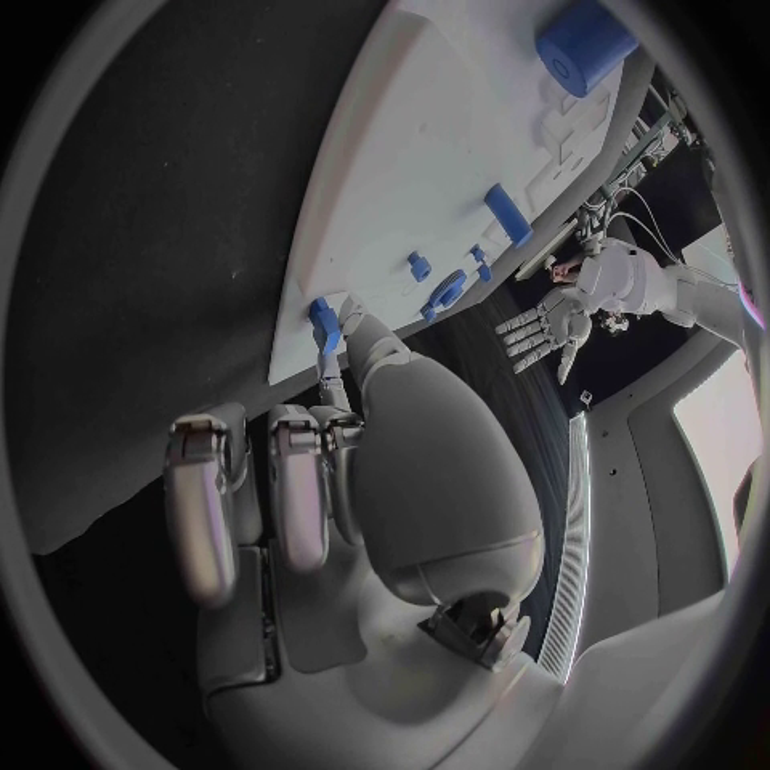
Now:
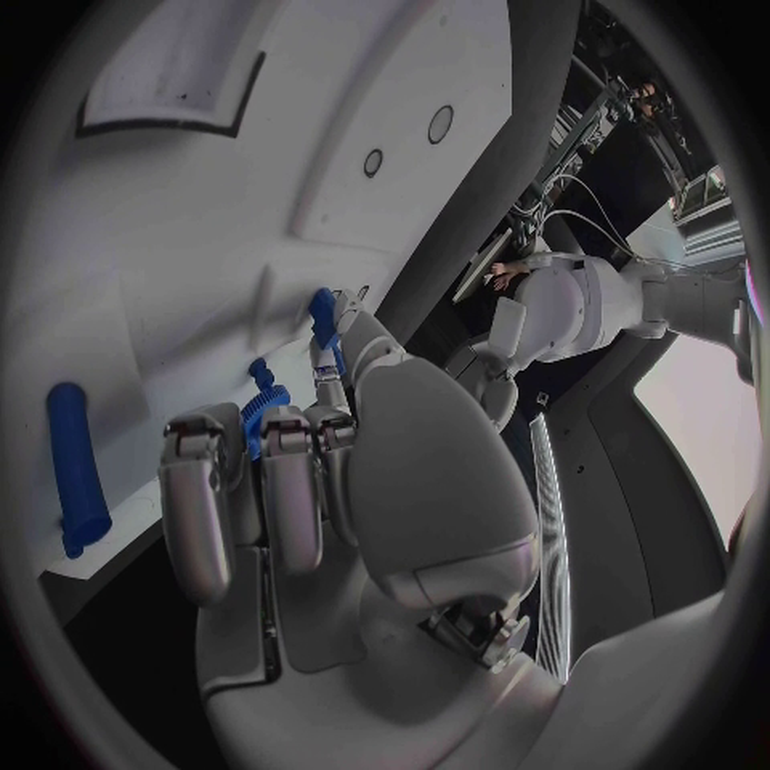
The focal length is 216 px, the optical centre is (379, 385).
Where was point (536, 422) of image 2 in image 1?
[577, 420]
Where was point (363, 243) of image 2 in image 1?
[535, 205]
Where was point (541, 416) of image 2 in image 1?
[582, 414]
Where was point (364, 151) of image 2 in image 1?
[557, 171]
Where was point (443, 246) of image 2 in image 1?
[544, 221]
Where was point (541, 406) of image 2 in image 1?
[584, 405]
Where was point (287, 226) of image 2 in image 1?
[527, 187]
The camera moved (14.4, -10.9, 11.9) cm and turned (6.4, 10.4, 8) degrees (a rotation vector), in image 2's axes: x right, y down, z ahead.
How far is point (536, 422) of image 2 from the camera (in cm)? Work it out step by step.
Same point in image 1: (577, 420)
Lens distortion: too large to triangulate
Depth by eye ≈ 258.4 cm
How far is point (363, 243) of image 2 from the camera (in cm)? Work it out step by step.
Same point in image 1: (535, 205)
Lens distortion: too large to triangulate
Depth by eye ≈ 12.8 cm
